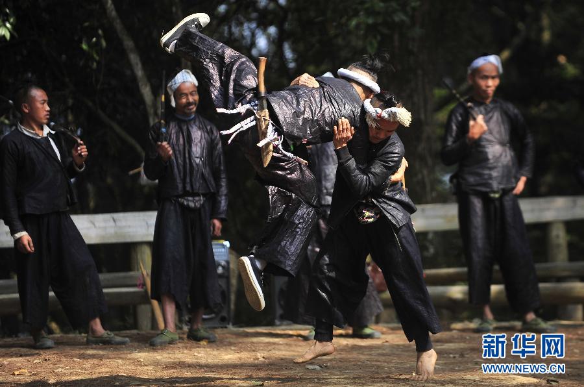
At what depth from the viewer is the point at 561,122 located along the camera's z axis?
31359 mm

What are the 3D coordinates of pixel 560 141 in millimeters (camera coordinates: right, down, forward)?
(4479, -859, 30859)

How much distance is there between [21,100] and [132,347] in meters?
2.15

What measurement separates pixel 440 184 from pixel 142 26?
444 inches

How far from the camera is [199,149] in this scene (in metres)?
15.5

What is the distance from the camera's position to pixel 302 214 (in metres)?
11.6

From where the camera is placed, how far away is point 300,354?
48.0 ft

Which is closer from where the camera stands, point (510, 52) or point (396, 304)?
point (396, 304)

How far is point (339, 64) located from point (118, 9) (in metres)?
3.50

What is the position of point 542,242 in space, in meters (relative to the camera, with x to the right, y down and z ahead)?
(3.80, 0.74, 28.11)

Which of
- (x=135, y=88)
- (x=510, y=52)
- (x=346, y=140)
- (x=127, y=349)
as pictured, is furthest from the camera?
(x=510, y=52)

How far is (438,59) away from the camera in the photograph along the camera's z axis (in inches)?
1005

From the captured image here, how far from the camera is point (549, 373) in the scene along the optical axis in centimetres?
1306

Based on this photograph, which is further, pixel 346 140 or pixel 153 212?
pixel 153 212

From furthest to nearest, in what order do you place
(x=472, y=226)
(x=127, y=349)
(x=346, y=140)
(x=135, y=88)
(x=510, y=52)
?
(x=510, y=52), (x=135, y=88), (x=472, y=226), (x=127, y=349), (x=346, y=140)

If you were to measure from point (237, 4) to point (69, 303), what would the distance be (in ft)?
24.9

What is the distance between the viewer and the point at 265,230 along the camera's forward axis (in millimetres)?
11703

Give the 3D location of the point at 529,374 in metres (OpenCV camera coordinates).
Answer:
(1.64, 1.25, 12.78)

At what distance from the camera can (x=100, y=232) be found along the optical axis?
56.4ft

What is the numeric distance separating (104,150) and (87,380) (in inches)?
343

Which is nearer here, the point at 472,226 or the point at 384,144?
the point at 384,144

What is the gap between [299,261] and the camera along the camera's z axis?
37.5 feet

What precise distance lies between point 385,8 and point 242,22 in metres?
4.18
